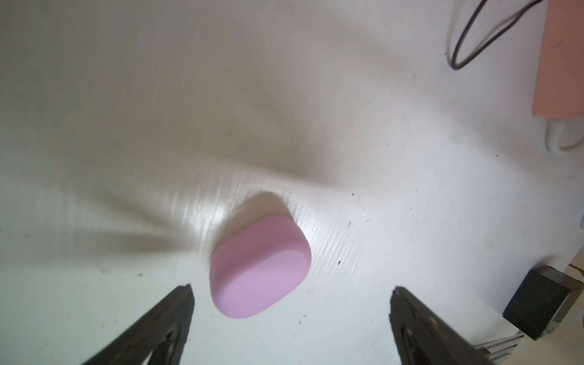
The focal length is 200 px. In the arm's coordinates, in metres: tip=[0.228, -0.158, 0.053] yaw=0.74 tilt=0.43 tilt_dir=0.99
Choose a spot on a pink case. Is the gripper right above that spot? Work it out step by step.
Pink case: at (260, 262)
Spot straight below the gripper: (278, 270)
Gap right in the picture ≈ -0.009 m
Gap up in the picture ≈ 0.007 m
Picture right, in the arm's axes = (cos(yaw), sin(yaw)) = (cos(0.74), sin(0.74)) = (0.738, 0.674)
Picture up, in the arm's axes = (-sin(yaw), cos(yaw)) = (-0.674, 0.738)
Move = gap right · picture right + gap up · picture up = -0.009 · (0.738, 0.674) + 0.007 · (-0.674, 0.738) = (-0.011, -0.001) m
Goal = tip + move = (0.228, -0.158) + (-0.011, -0.001) = (0.217, -0.159) m
Distance to move = √((-0.011)² + (-0.001)²) = 0.011 m
Lined up (within 0.02 m)? 0.011 < 0.02, so yes
